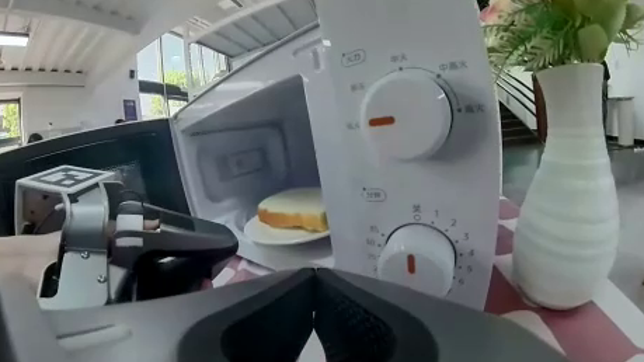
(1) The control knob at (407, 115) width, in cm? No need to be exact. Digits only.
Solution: 4
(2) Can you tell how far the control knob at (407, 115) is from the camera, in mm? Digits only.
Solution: 80
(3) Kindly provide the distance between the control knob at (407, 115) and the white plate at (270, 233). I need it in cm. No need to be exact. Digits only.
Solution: 22
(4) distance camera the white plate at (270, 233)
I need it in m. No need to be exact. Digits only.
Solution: 0.25
